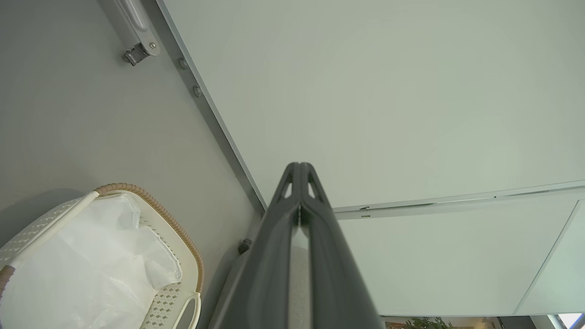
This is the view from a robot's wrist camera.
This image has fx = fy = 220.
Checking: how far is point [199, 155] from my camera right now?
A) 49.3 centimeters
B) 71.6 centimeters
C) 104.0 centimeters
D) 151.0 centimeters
B) 71.6 centimeters
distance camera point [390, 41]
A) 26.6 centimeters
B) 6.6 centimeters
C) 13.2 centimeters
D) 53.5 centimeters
D) 53.5 centimeters
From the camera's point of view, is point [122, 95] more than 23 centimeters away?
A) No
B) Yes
B) Yes
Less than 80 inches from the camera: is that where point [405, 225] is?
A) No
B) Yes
B) Yes
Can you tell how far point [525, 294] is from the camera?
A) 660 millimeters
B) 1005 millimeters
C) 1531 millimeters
B) 1005 millimeters
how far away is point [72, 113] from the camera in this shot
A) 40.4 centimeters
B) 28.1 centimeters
A) 40.4 centimeters
